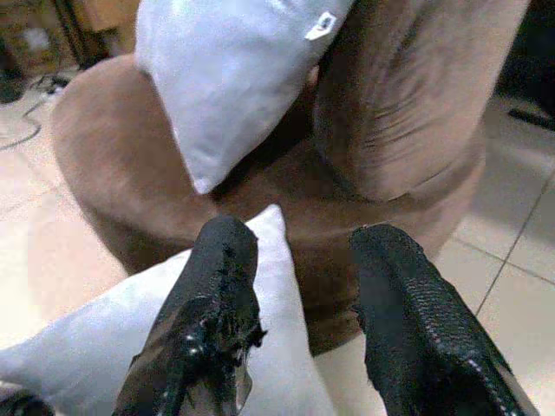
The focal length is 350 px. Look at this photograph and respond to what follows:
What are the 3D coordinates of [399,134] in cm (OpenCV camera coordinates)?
(12.4, -7.3, 36.0)

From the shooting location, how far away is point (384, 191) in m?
0.411

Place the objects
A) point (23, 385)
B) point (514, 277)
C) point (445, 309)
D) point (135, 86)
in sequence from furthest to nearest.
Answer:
point (514, 277) > point (135, 86) > point (23, 385) > point (445, 309)

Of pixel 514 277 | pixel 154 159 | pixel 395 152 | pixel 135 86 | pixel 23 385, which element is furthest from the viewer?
pixel 514 277

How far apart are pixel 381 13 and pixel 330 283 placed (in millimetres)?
307

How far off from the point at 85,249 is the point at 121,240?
20.02 inches

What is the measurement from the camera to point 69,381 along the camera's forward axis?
0.913ft

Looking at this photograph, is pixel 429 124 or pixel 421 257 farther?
pixel 429 124

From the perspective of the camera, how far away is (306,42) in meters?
0.294

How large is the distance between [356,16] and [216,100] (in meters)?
0.140

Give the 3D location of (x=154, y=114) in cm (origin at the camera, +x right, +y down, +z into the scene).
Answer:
(-17.7, -13.1, 50.3)

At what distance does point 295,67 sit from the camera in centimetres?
30.9

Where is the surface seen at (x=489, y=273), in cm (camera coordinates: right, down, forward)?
(45.9, 14.7, 76.4)

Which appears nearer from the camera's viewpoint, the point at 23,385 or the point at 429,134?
the point at 23,385

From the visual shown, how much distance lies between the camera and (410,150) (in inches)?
15.29

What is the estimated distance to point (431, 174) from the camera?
1.500ft

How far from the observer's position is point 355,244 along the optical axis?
0.100m

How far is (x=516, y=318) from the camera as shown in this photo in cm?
67.5

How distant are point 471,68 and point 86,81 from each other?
63.0 centimetres

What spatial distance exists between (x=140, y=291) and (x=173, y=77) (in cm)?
20.4

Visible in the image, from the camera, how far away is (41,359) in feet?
0.919

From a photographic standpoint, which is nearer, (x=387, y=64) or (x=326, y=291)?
(x=387, y=64)

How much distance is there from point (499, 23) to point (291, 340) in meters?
0.387
